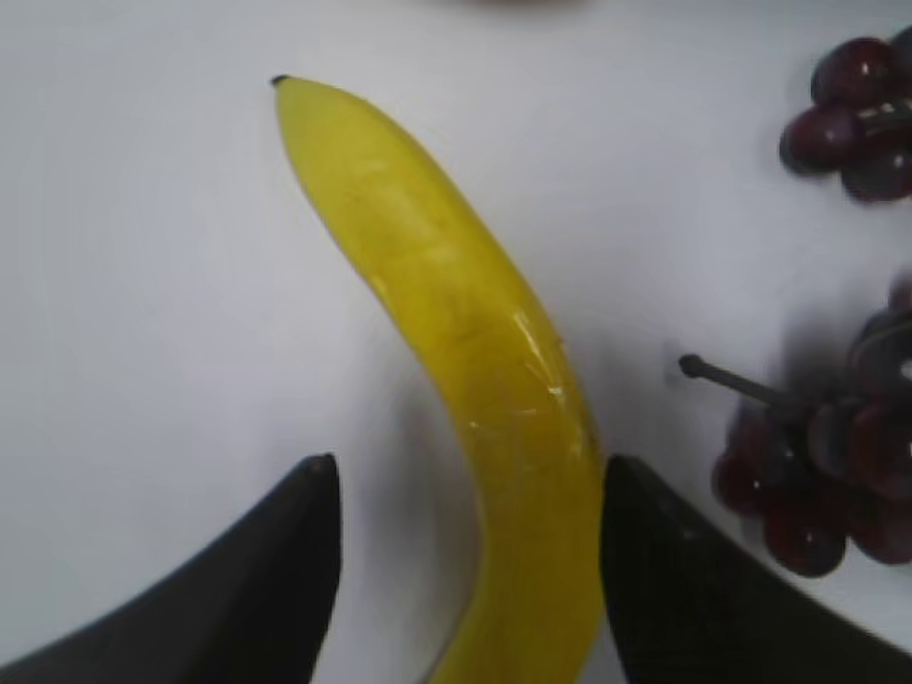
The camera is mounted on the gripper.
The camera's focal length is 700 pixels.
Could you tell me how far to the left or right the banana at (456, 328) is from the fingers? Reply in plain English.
That's 0.3 centimeters to the left.
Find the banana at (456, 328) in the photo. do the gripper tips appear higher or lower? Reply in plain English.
The gripper tips are lower in the photo.
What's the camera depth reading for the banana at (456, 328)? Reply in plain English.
Roughly 13.5 centimeters from the viewpoint.
